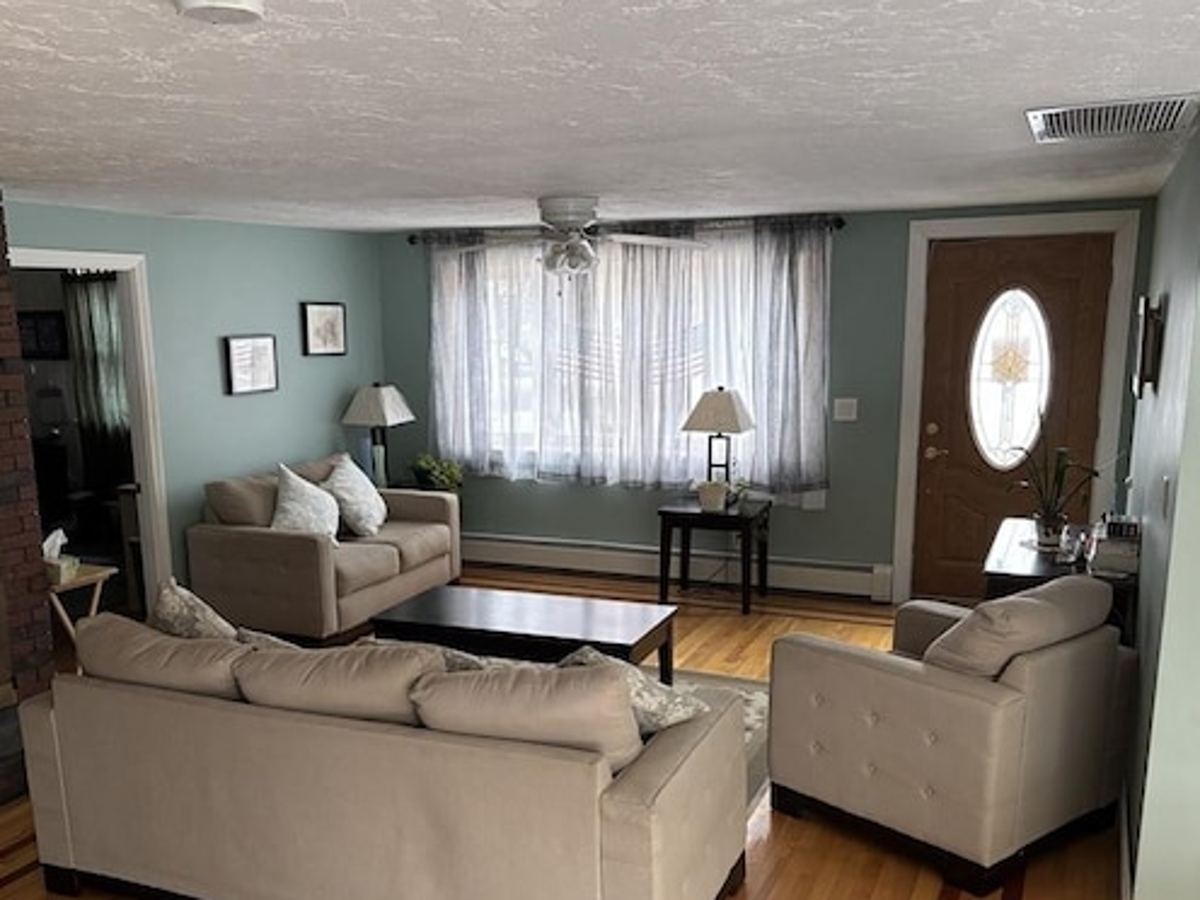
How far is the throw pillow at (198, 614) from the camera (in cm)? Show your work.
Opposite edges: (159, 587), (236, 640)
Real span ≈ 29.6 cm
Apparent span = √((236 − 159)² + (640 − 587)²) = 93 px
Focal length ≈ 1150 px
Distance from the camera = focal length × real span ÷ apparent span = 1150 × 29.6 ÷ 93 = 366.0 cm
